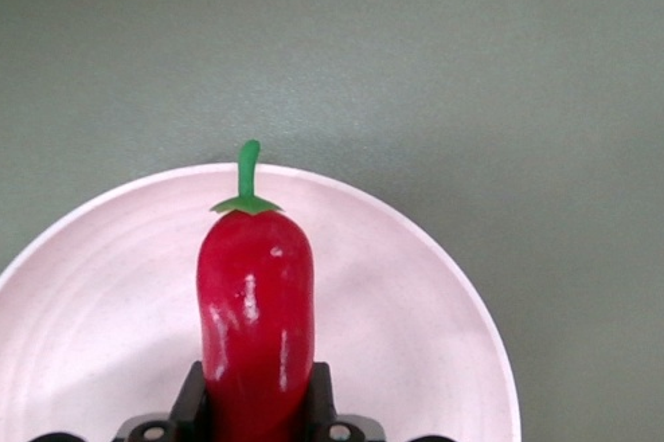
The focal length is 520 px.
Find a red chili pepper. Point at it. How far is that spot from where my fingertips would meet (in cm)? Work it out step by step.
Where the fingertips would meet: pixel (259, 392), depth ≈ 16.4 cm
Red chili pepper: pixel (256, 311), depth ≈ 12.7 cm
Forward = object depth − fingertip depth = 12.7 − 16.4 = -3.7 cm
Right of the fingertips ≈ 0.2 cm
Down from the fingertips ≈ -3.4 cm
Straight-line distance = √(forward² + right² + down²) = √((-3.7)² + 0.2² + (-3.4)²) = 5.0 cm
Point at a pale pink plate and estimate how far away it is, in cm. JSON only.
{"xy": [59, 337], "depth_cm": 18.6}
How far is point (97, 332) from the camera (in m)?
0.188
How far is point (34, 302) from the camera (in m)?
0.181
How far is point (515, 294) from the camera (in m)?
0.206
